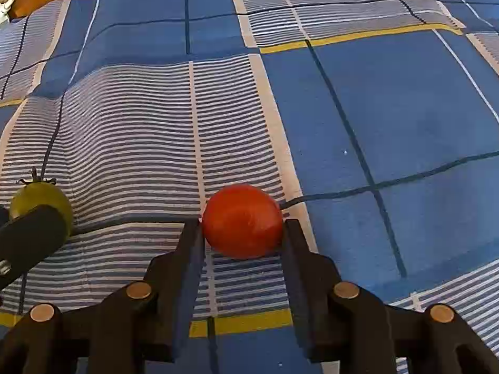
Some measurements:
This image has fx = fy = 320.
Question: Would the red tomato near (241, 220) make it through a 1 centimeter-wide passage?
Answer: nope

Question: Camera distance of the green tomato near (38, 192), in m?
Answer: 0.121 meters

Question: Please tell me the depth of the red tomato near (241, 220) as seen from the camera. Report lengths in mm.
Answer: 109 millimeters

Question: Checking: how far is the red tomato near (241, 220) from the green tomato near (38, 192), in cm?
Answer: 8.9 centimeters

